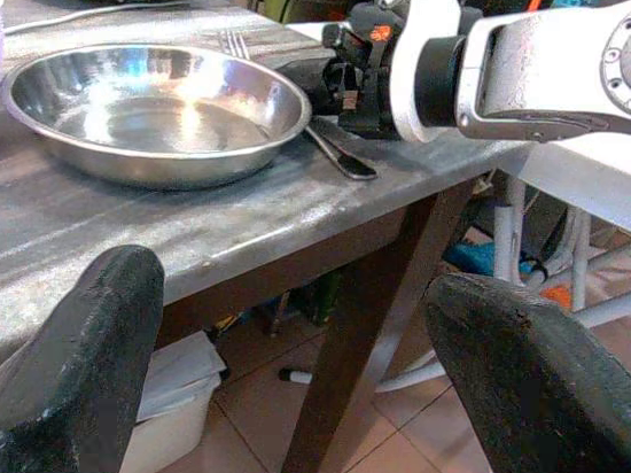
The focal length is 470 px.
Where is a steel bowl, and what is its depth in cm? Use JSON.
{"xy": [155, 109], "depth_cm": 28.1}
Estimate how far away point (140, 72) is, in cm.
28.8
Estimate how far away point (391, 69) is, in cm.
25.1
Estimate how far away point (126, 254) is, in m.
0.090
